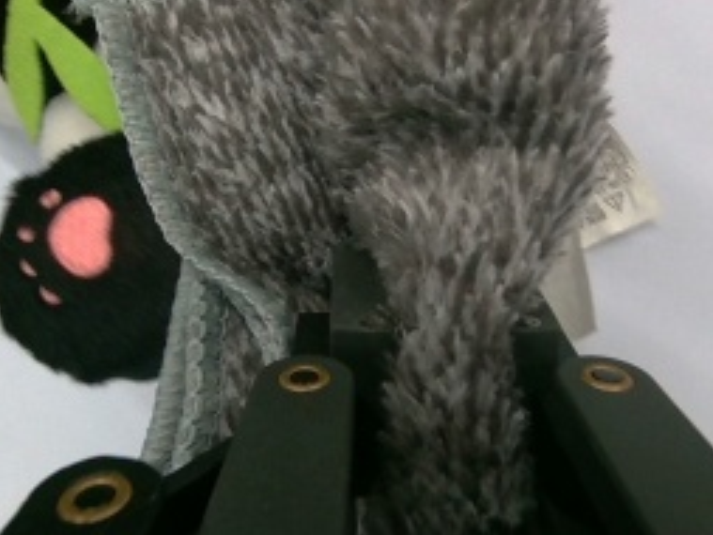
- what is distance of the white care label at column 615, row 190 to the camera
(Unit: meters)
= 0.192
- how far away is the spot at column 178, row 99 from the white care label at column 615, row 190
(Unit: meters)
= 0.136
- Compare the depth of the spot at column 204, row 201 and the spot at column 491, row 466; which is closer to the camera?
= spot at column 491, row 466
